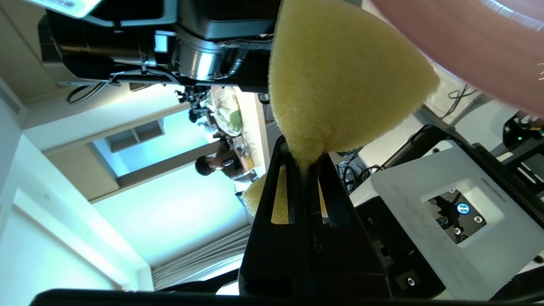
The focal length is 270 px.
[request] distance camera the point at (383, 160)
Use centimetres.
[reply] 51.6 cm
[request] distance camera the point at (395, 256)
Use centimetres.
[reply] 24.1 cm
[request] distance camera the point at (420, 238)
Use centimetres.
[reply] 24.7 cm
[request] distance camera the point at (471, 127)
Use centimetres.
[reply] 110.2 cm
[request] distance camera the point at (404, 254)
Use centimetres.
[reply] 23.9 cm
